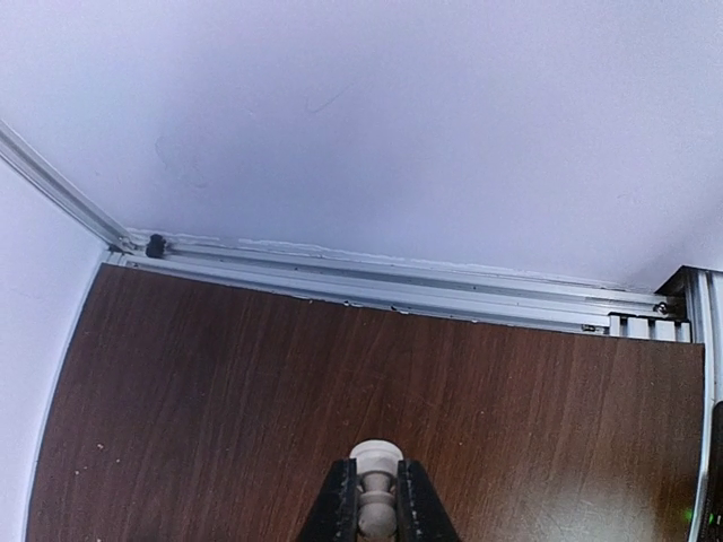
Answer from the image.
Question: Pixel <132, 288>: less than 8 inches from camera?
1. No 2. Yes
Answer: 1. No

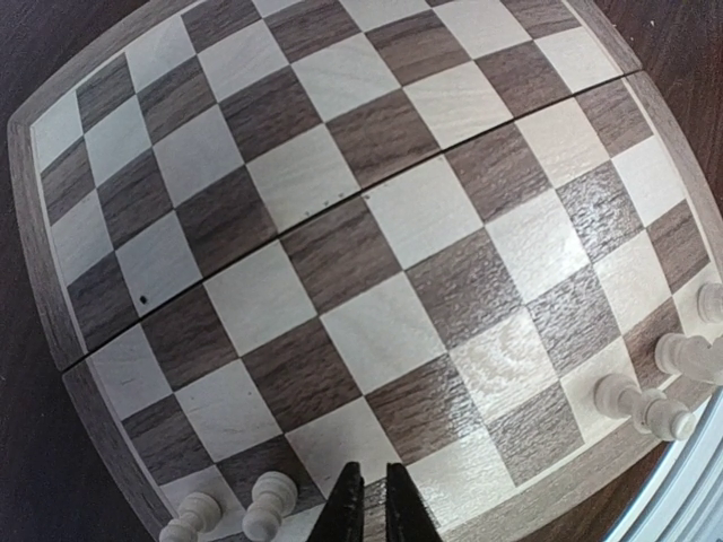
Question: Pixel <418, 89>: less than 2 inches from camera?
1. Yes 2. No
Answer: 2. No

